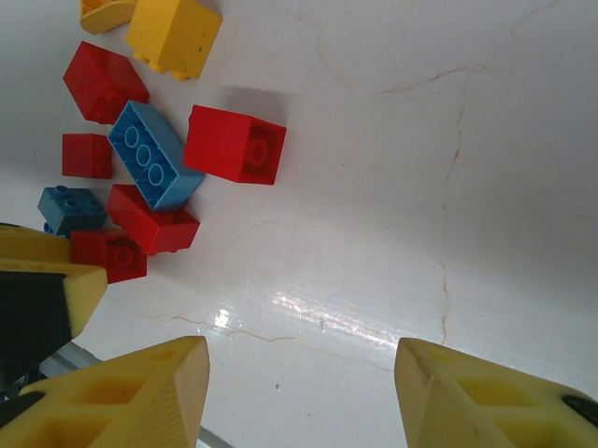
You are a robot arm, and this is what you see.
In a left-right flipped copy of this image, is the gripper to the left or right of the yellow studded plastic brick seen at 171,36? left
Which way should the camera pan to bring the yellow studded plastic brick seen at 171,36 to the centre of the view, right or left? left
